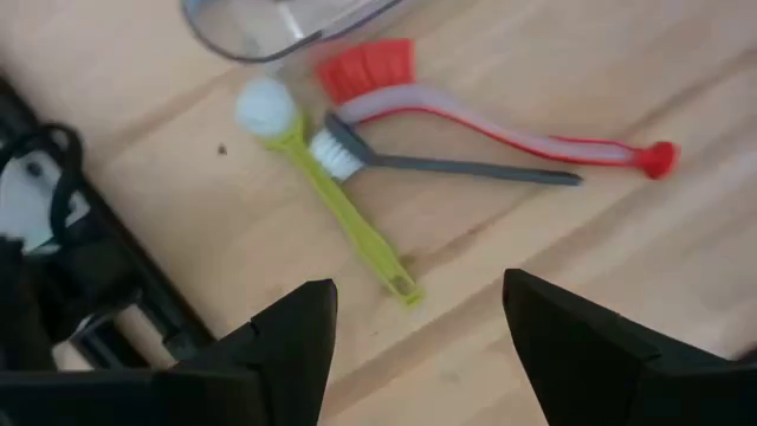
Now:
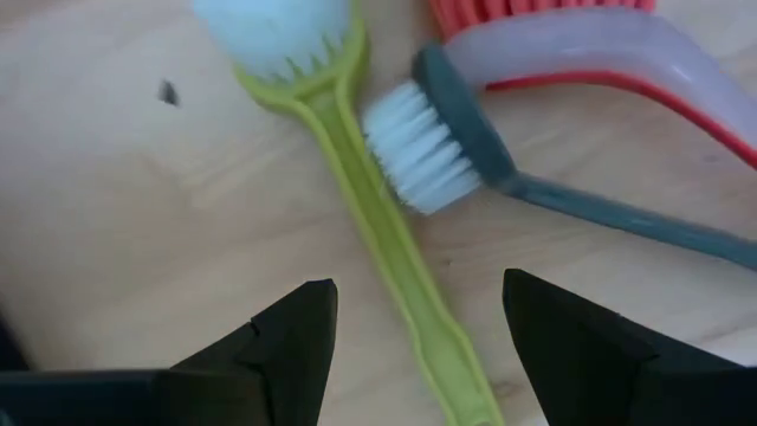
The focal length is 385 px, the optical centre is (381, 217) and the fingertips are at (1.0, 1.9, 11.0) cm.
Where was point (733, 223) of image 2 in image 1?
[489, 158]
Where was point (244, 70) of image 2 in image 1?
[255, 135]
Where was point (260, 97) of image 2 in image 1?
[264, 145]
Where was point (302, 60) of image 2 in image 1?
[279, 127]
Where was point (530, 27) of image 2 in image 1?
[369, 97]
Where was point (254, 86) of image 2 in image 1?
[261, 141]
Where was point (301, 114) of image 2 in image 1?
[283, 149]
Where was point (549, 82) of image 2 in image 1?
[386, 114]
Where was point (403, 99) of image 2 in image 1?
[323, 135]
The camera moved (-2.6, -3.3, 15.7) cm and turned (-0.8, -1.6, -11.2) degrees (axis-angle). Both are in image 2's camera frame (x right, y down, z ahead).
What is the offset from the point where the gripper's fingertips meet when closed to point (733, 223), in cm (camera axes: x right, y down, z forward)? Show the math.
Match in image 1: (489, 158)
Lens distortion: small
Without the rotation = (489, 158) rotated by (0.8, 1.6, 11.2) degrees = (511, 175)
Disparity in x = 511 − 733 = -222 px
Pixels from centre = 511 − 381 = 130 px
Depth = (focal length × move right − pixels from centre × move ahead) ÷ disparity = (385 × (-2.6) − 130 × 15.7) ÷ (-222) = (-1001 − 2041) ÷ (-222) = -3042 ÷ (-222) = 13.7 cm
Right of the camera ≈ 12.7 cm
Down from the camera ≈ 0.2 cm
Offset = (right, down, depth) − fingertips = (12.7, 0.2, 13.7) − (1.0, 1.9, 11.0) = (11.7, -1.7, 2.7) cm
Would closing now pinch that exact spot? no
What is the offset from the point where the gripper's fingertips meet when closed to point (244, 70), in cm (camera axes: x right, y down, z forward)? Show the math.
Match in image 1: (255, 135)
Lens distortion: small
Without the rotation = (255, 135) rotated by (0.8, 1.6, 11.2) degrees = (285, 108)
Disparity in x = 285 − 244 = 41 px
Pixels from centre = 285 − 381 = -96 px
Depth = (focal length × move right − pixels from centre × move ahead) ÷ disparity = (385 × (-2.6) − (-96) × 15.7) ÷ 41 = (-1001 − (-1507.2)) ÷ 41 = 506.2 ÷ 41 = 12.3 cm
Right of the camera = (x − centre x) × depth ÷ focal length = (244 − 381) × 12.3 ÷ 385 = -4.4 cm
Down from the camera = (y − centre y) × depth ÷ focal length = (70 − 217) × 12.3 ÷ 385 = -4.7 cm
Offset = (right, down, depth) − fingertips = (-4.4, -4.7, 12.3) − (1.0, 1.9, 11.0) = (-5.4, -6.6, 1.3) cm
Would closing now pinch that exact spot? no
